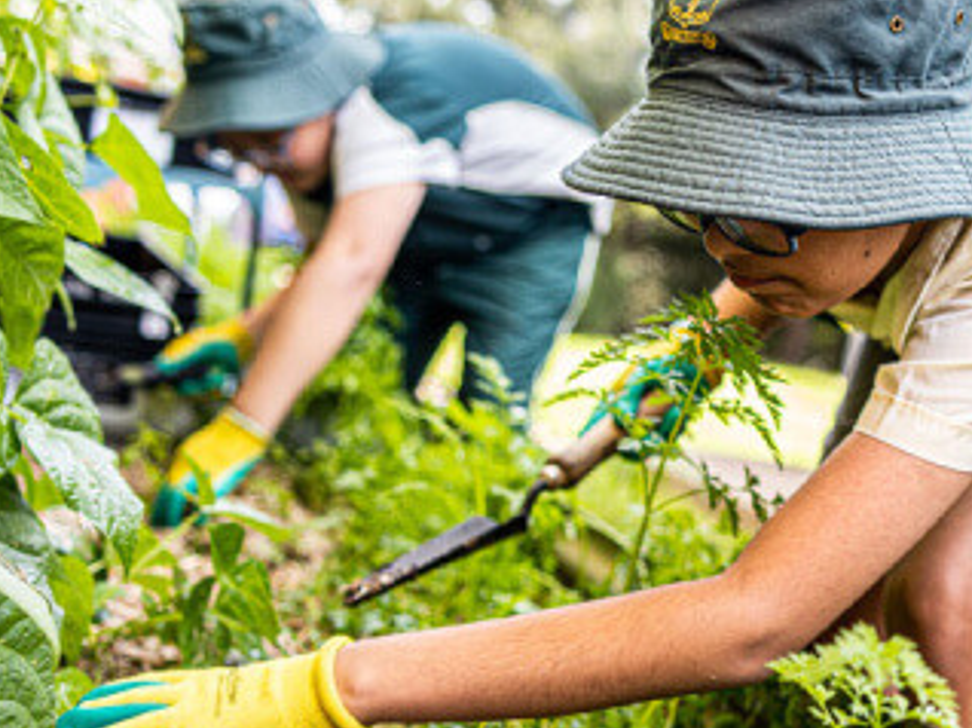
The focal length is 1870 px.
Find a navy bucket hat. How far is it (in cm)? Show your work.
Pixel: (261, 56)
Edge pixels: (184, 65), (377, 41)
Apparent span = √((377 − 184)² + (65 − 41)²) = 194 px
True span ≈ 21.8 cm
Depth = focal length × true span / apparent span = 1870 × 21.8 / 194 = 210.1 cm
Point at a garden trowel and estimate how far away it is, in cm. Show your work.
Pixel: (487, 527)
Edge pixels: (346, 604), (622, 435)
Apparent span = √((622 − 346)² + (604 − 435)²) = 324 px
True span ≈ 28.2 cm
Depth = focal length × true span / apparent span = 1870 × 28.2 / 324 = 162.8 cm
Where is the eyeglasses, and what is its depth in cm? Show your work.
Pixel: (741, 230)
Edge pixels: (661, 215), (796, 243)
Apparent span = √((796 − 661)² + (243 − 215)²) = 138 px
True span ≈ 9.2 cm
Depth = focal length × true span / apparent span = 1870 × 9.2 / 138 = 124.7 cm
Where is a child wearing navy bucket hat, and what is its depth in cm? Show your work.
Pixel: (374, 203)
Edge pixels: (227, 490), (423, 26)
Apparent span = √((423 − 227)² + (490 − 26)²) = 504 px
True span ≈ 60.0 cm
Depth = focal length × true span / apparent span = 1870 × 60.0 / 504 = 222.6 cm
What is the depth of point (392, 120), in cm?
218.7
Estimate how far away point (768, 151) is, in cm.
119.5
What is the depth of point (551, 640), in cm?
124.3
